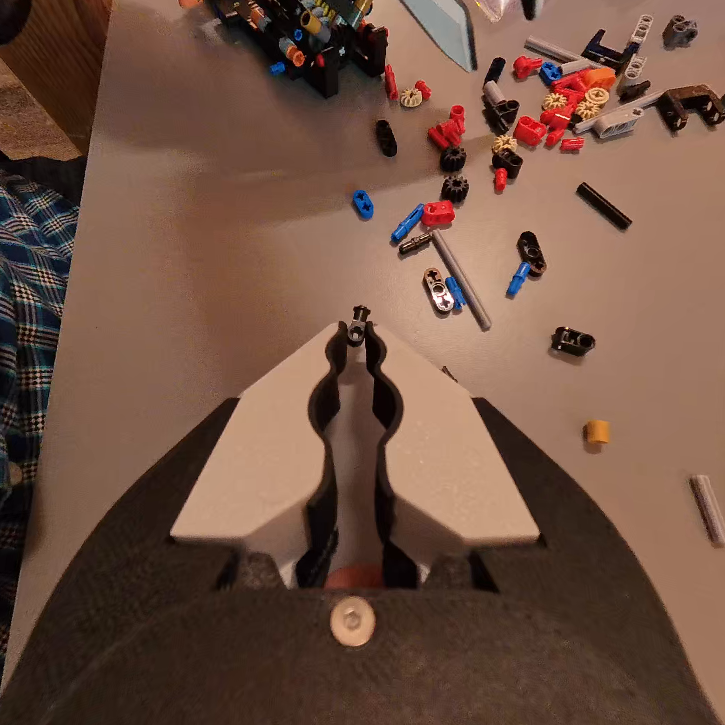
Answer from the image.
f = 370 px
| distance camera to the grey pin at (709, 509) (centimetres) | 14.0 |
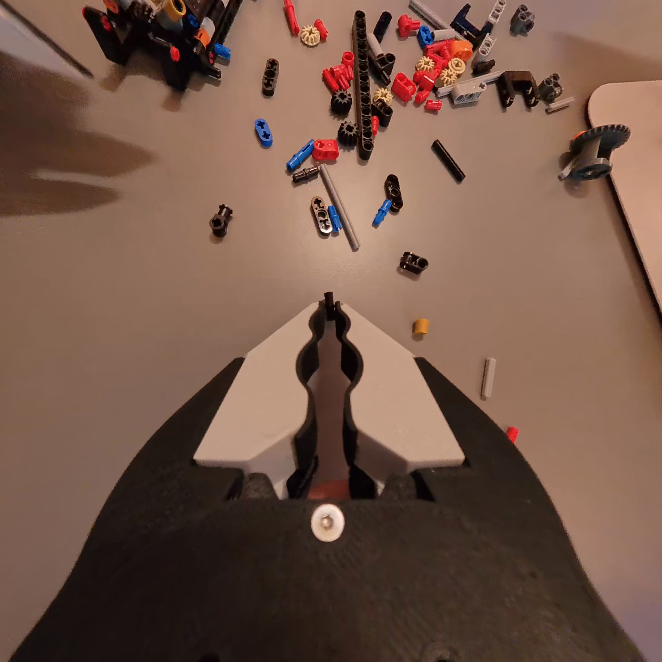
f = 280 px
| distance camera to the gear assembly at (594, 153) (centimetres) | 18.1 |
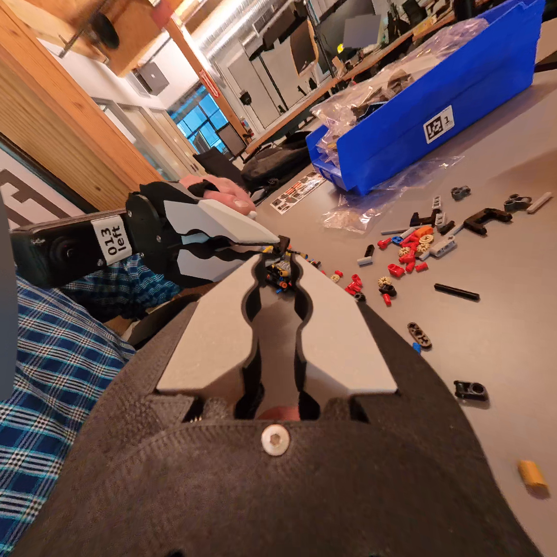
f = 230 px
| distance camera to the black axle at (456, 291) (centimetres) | 18.2 |
